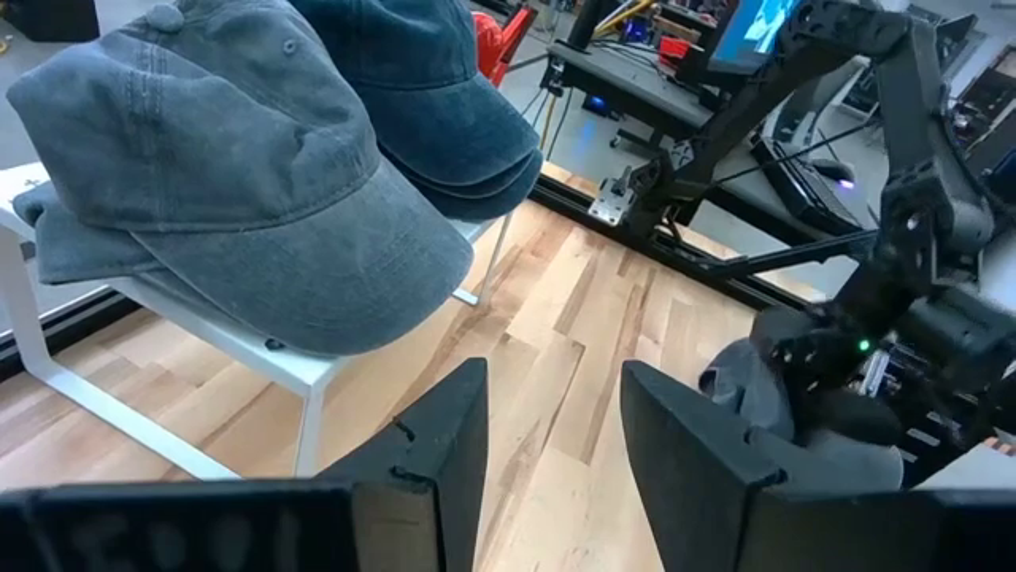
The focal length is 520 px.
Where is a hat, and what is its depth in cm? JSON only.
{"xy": [227, 185], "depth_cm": 22.8}
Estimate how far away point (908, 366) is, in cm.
77.4
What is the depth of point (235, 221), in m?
0.233
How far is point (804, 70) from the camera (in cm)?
53.1
